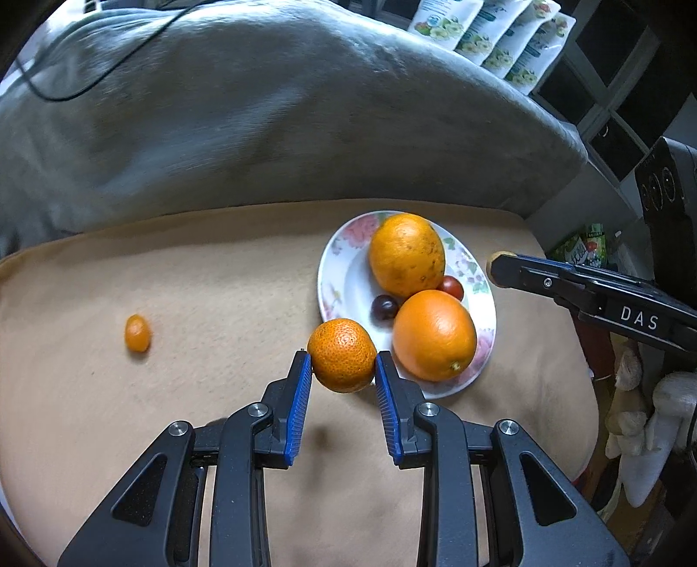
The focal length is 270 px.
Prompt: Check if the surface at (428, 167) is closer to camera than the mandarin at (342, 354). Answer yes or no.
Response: no

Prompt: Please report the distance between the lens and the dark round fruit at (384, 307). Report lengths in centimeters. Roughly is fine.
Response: 22 cm

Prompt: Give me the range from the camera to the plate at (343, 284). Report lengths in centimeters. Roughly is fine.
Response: 22 cm

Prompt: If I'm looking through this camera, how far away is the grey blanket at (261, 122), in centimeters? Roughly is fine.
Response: 15 cm

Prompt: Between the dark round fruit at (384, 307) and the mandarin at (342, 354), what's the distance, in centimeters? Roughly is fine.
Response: 11 cm

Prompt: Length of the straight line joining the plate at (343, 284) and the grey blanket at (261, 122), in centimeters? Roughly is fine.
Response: 14 cm

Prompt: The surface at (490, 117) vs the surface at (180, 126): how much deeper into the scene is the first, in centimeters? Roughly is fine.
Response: 6 cm

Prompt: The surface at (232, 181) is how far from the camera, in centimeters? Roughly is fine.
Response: 19 cm

